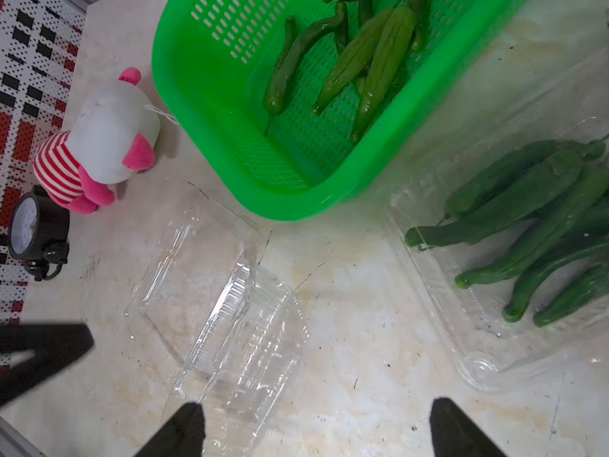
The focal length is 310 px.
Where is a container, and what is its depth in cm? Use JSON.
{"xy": [221, 313], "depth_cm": 34.1}
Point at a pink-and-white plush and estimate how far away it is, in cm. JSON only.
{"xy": [87, 157], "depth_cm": 38.2}
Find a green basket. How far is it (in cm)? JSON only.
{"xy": [308, 162], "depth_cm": 31.4}
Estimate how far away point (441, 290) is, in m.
0.246
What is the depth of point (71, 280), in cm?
48.8
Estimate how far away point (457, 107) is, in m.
0.260
